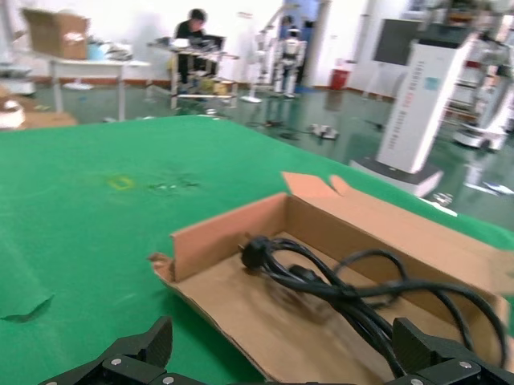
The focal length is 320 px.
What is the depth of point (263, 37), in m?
5.361
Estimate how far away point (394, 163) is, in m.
2.341
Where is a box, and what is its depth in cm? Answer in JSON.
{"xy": [58, 34], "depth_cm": 241.4}
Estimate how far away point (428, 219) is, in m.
0.517
